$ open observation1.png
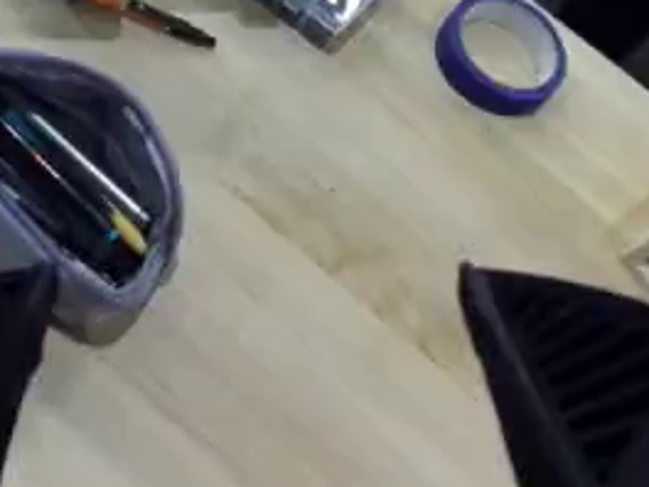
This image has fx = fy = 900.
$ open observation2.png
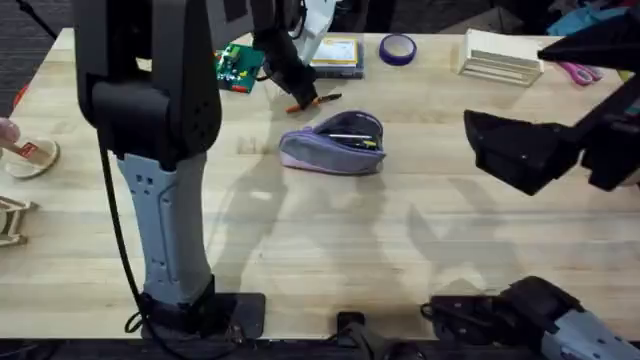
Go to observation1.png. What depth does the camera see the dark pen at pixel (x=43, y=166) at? approx. 492 millimeters
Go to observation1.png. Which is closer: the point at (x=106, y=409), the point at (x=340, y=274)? the point at (x=106, y=409)
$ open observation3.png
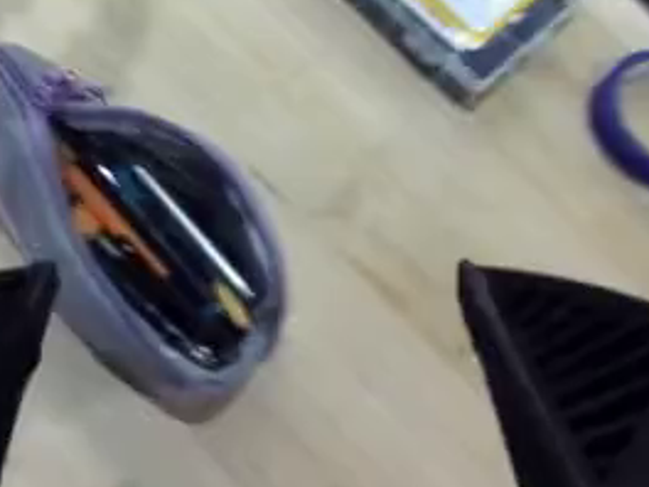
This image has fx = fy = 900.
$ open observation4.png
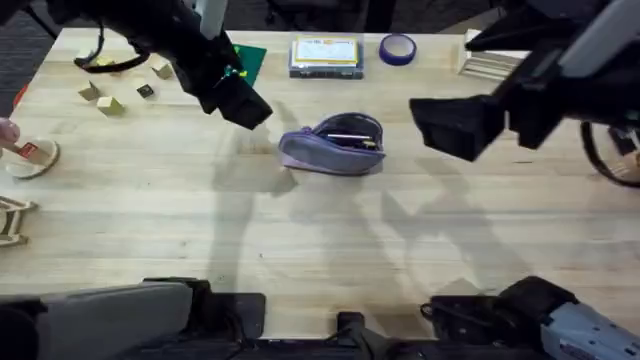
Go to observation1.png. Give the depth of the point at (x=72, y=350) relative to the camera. approx. 497 millimeters
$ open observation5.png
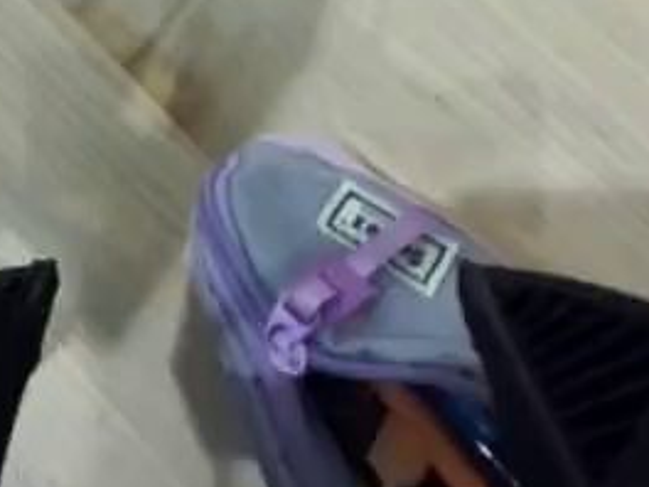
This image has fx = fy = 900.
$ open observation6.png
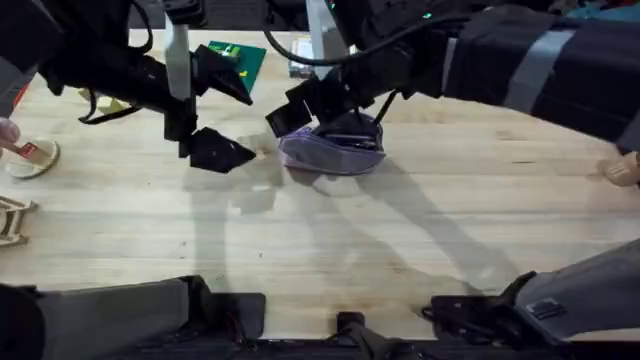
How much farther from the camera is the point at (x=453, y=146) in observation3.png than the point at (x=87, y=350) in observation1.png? 82 millimeters
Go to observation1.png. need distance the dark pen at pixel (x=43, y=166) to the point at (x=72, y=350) approx. 105 millimeters
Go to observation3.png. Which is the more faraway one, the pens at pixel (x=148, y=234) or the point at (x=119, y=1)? the point at (x=119, y=1)
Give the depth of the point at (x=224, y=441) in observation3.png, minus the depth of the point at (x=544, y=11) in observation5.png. 171 millimeters
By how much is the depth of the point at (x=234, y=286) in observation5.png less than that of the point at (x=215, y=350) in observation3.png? 227 millimeters
